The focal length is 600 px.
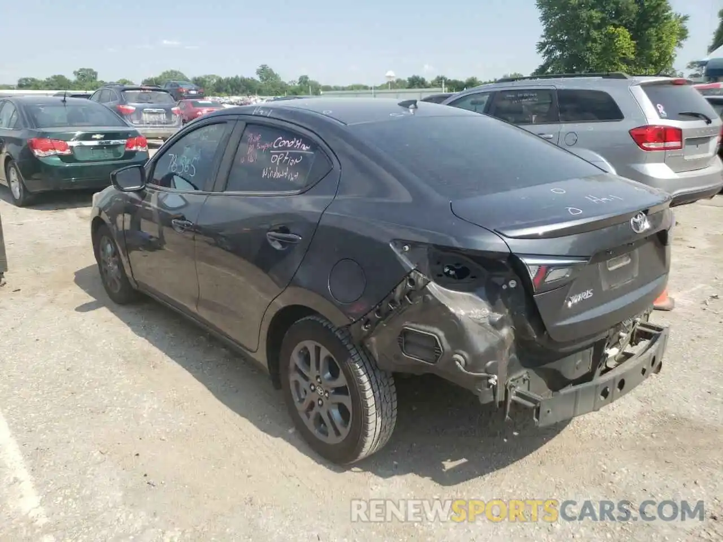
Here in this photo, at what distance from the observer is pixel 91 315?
4992 millimetres

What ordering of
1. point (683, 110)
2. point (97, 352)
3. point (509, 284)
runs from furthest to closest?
point (683, 110) > point (97, 352) > point (509, 284)

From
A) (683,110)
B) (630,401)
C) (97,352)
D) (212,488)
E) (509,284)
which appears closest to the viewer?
(509,284)

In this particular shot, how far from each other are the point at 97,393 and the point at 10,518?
110 cm

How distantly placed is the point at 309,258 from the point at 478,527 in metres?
1.40

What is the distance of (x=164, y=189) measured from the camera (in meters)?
4.11

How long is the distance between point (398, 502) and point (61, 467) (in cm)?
168

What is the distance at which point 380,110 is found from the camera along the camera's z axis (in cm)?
346

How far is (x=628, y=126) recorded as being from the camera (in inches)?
251

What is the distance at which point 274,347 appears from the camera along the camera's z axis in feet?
10.6

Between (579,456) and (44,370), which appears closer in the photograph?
(579,456)

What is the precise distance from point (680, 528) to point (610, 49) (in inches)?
1567

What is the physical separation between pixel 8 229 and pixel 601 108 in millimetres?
7499

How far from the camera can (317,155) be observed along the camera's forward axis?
10.0ft

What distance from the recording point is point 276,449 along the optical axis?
10.3ft

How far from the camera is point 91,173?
8867 millimetres

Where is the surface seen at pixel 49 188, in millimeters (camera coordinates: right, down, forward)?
(-4555, -1208, 8766)

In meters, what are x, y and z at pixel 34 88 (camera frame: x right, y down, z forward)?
(-25.69, -14.32, 47.22)

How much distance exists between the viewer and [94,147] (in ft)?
29.2

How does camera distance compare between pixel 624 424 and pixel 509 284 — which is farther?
pixel 624 424

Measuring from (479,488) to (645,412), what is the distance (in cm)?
122

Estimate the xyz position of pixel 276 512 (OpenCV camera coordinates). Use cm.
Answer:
(-38, 108, 267)

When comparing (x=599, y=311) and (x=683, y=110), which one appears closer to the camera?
(x=599, y=311)
